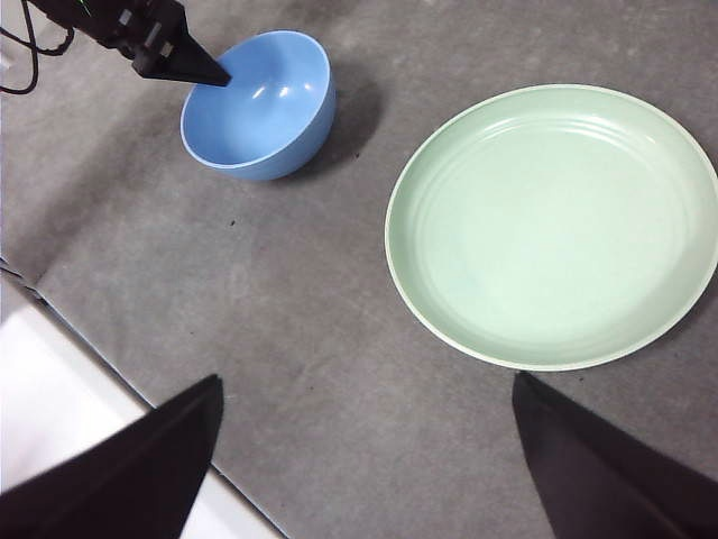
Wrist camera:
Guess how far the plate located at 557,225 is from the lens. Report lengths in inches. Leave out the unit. 13.2
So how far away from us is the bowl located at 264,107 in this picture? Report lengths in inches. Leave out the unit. 18.7
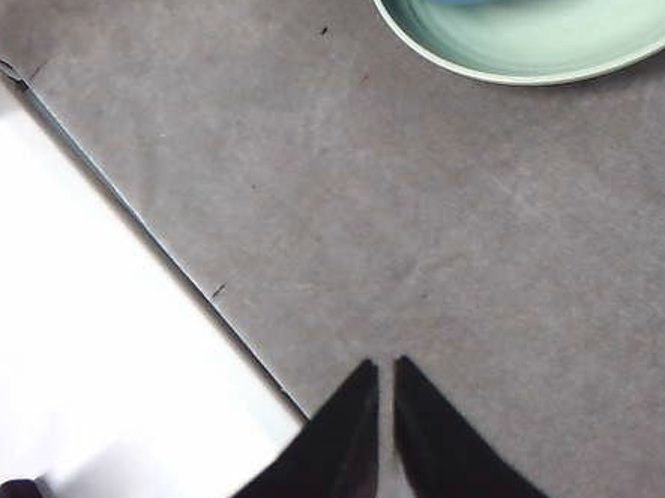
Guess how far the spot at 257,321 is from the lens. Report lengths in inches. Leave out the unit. 14.0
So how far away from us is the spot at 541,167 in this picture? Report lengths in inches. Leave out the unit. 12.3
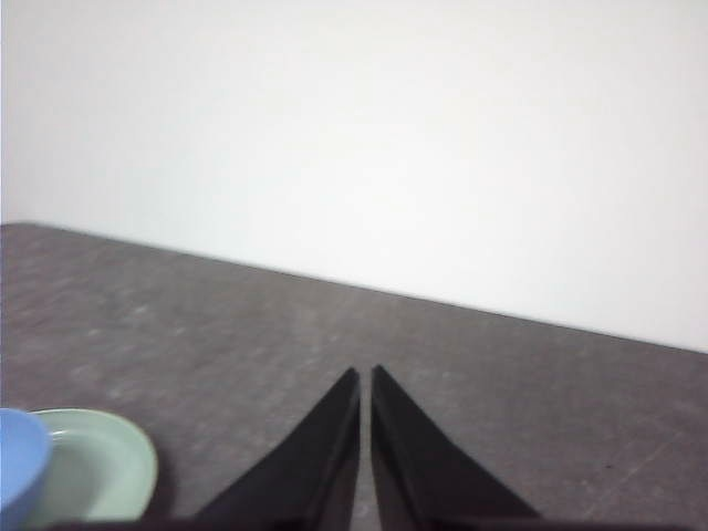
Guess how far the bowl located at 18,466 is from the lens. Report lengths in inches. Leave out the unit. 16.1
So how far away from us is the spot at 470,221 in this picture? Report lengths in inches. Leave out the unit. 29.3
